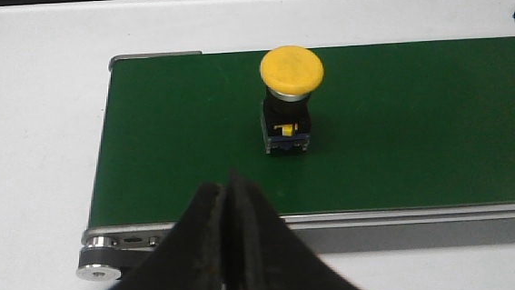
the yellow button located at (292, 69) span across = 4 centimetres
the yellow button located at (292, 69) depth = 26 centimetres
